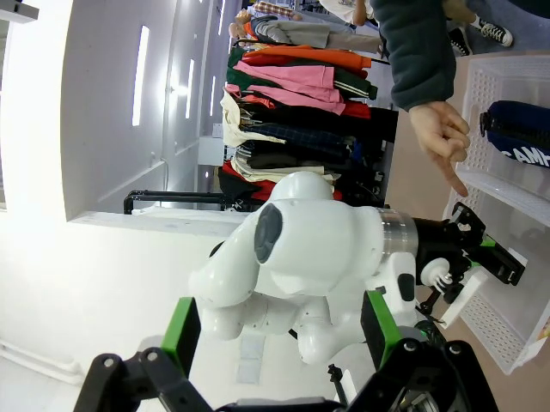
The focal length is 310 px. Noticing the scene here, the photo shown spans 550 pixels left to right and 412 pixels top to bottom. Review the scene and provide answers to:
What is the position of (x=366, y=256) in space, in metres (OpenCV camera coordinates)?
(0.096, 0.048, 0.324)

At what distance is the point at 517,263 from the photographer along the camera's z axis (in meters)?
0.348

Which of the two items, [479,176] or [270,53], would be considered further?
[270,53]

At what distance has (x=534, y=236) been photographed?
0.363m

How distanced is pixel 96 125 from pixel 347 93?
181.8 centimetres

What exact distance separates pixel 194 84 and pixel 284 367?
431.4cm

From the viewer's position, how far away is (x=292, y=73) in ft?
5.364

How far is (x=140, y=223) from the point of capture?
6.179 ft

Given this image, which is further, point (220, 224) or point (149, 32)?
point (149, 32)

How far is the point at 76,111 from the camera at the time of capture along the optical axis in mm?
1726

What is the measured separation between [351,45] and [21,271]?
2880 millimetres

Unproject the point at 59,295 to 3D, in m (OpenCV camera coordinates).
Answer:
(-1.586, 0.616, 1.825)

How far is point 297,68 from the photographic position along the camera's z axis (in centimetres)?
162.3

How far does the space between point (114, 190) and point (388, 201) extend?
237.0cm

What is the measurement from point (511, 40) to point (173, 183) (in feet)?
13.467

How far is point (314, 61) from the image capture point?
1661 millimetres

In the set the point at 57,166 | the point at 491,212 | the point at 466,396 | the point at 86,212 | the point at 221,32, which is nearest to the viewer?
the point at 466,396

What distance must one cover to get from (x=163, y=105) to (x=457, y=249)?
12.229ft

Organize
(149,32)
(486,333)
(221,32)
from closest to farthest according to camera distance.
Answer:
(486,333)
(149,32)
(221,32)

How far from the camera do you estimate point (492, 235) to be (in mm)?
466

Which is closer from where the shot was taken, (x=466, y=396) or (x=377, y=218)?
(x=466, y=396)

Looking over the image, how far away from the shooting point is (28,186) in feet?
5.376

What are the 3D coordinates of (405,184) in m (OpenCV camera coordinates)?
(0.363, -0.075, 0.832)
